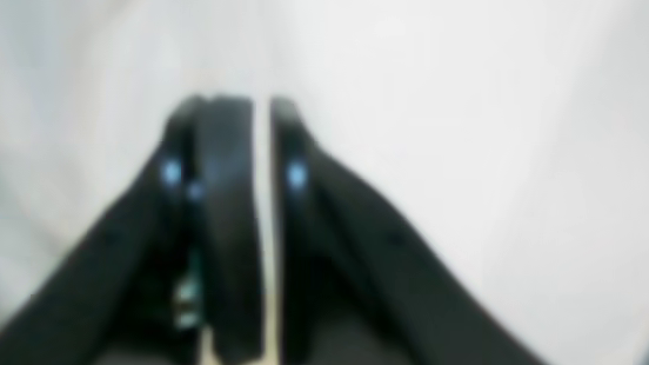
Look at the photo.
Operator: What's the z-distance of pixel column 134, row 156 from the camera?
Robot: It's roughly 6.3 in from the lens.
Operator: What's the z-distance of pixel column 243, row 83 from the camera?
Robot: It's roughly 6.7 in from the lens.
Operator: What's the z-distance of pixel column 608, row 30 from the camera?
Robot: It's roughly 8.8 in from the lens.
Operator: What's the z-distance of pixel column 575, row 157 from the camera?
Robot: It's roughly 8.8 in from the lens.
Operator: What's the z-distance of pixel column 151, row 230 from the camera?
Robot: It's roughly 3.3 in from the lens.
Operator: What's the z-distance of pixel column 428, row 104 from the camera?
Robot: It's roughly 7.7 in from the lens.
